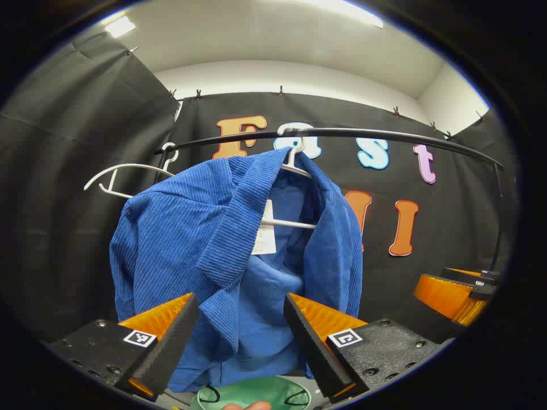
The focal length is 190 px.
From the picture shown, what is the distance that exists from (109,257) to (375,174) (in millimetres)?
1281

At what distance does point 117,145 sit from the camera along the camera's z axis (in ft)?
1.690

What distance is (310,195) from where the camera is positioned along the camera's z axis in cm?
30.8

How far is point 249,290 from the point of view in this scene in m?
0.240

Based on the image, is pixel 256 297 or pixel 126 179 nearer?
pixel 256 297

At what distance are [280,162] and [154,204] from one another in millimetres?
171

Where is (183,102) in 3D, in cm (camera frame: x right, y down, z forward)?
(-56.2, -78.9, 92.8)

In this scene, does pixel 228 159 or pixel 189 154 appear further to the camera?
pixel 189 154

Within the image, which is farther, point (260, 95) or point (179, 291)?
point (260, 95)

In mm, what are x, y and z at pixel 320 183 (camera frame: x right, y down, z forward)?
(75, -39, 278)

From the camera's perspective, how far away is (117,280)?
0.145 meters

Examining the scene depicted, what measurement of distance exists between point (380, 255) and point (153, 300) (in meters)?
0.901

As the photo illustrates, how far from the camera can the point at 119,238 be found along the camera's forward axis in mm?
145

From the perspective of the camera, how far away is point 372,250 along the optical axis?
74.2 centimetres

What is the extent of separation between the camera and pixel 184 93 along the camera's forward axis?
3.103 feet

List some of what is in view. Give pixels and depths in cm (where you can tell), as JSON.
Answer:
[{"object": "paper tag", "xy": [265, 236], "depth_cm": 26.8}, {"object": "empty white hanger", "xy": [130, 165]}, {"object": "black rail", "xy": [364, 134], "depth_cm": 25.8}, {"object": "blue corduroy jacket", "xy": [188, 238], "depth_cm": 18.6}]

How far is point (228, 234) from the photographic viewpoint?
18.8cm

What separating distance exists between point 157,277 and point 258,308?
0.170 m
